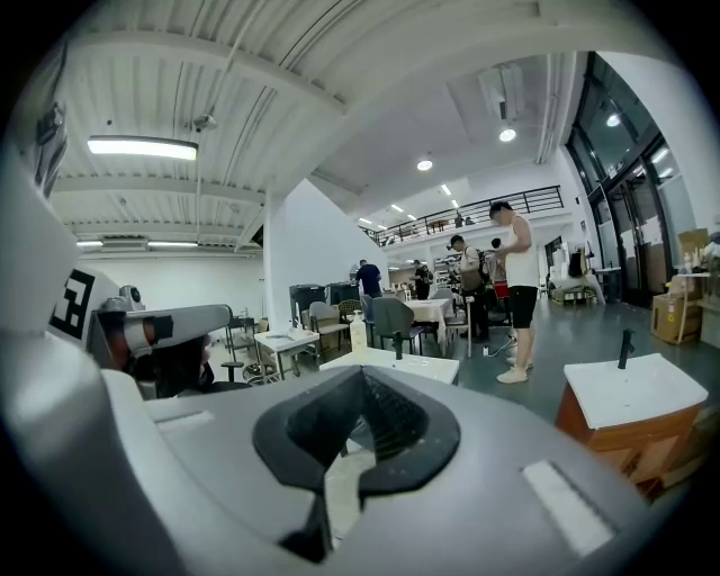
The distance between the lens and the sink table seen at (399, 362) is 93.6 cm.
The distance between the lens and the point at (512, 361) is 131.6 cm.
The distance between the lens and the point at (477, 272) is 218.5 cm.
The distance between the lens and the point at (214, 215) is 255.4 cm.
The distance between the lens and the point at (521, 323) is 114.9 cm.
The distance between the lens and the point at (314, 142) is 134.3 cm.
